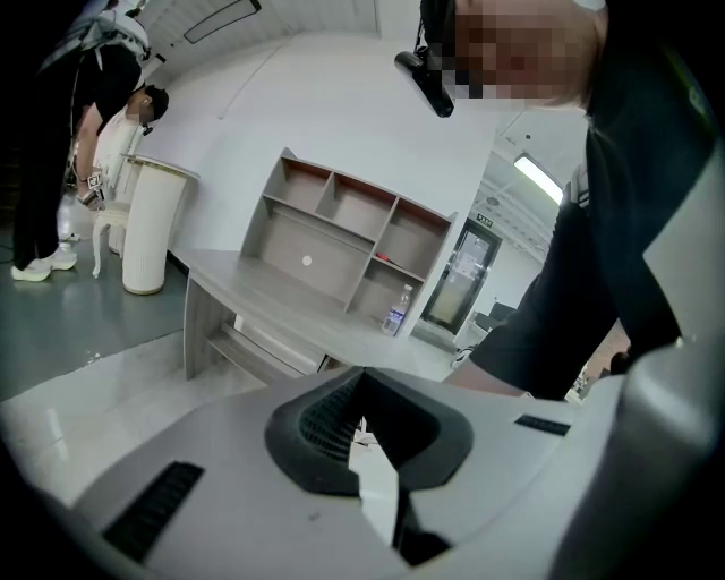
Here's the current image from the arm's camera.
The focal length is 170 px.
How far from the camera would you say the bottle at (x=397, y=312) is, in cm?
~68.2 centimetres
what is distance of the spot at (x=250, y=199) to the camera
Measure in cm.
~82.1 centimetres
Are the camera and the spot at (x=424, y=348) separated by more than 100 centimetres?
yes
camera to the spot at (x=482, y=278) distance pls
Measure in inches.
~131.1 inches
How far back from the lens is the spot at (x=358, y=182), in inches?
~25.9 inches
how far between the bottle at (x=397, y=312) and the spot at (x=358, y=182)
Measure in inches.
~22.3 inches
